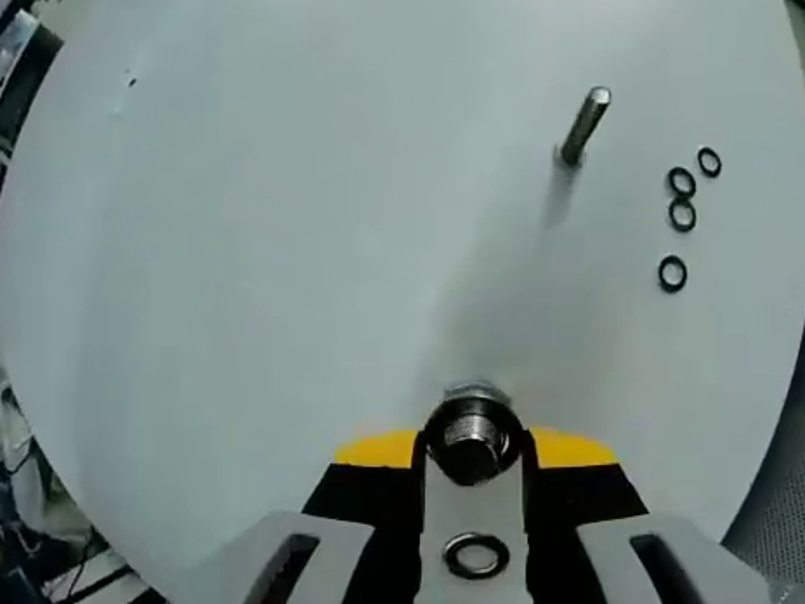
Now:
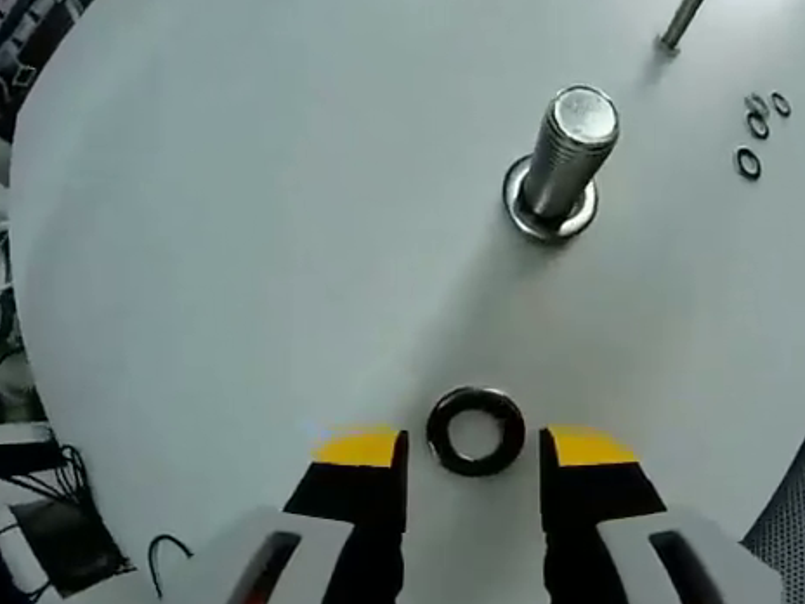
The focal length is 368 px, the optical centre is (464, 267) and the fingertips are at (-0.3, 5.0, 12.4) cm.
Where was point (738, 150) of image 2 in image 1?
[661, 260]
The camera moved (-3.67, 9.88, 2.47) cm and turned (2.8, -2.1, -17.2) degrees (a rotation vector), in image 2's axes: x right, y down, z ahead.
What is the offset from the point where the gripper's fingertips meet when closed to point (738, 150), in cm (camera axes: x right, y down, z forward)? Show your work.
In image 1: (661, 260)
Lens distortion: too large to triangulate
Depth ≈ 15.0 cm
Right of the camera ≈ 14.8 cm
Down from the camera ≈ -6.3 cm
From the fingertips = (right, down, depth) - fingertips = (14.8, -6.3, 15.0) - (-0.3, 5.0, 12.4) = (15.1, -11.3, 2.6) cm
Is that point where the fingertips would close? no
